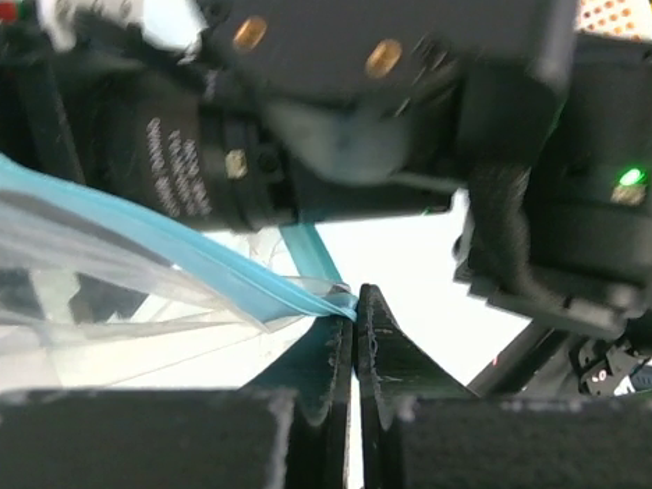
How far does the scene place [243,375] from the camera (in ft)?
1.10

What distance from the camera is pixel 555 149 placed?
133mm

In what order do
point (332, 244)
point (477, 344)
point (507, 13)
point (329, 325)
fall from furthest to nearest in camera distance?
point (477, 344) > point (332, 244) > point (329, 325) > point (507, 13)

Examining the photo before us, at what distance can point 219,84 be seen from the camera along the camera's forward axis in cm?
14.4

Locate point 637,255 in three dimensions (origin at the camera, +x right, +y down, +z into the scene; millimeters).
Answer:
(73, 2, 125)

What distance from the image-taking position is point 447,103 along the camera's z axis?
9.7 centimetres

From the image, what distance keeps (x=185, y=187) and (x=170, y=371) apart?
0.594 ft

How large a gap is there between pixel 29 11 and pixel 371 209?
0.319ft

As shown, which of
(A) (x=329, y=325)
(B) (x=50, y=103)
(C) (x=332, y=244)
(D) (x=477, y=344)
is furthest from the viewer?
(D) (x=477, y=344)

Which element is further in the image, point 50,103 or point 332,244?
point 332,244

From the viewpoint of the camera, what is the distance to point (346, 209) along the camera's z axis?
158mm

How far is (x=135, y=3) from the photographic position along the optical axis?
0.16 m

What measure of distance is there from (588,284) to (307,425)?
111 mm

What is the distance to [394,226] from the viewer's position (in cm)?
38.8

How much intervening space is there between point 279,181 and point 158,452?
0.404 feet

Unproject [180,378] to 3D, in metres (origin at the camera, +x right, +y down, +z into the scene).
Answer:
(-0.079, 0.072, 0.310)

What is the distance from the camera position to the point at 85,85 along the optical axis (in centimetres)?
14.3

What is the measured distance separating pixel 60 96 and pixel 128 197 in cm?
3.0

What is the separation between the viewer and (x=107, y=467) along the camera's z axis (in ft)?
0.12

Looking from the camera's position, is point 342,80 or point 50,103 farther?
point 50,103

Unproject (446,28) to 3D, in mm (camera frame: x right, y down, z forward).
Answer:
(18, -32, 79)

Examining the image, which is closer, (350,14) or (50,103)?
(350,14)

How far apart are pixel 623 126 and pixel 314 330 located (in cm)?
8.7
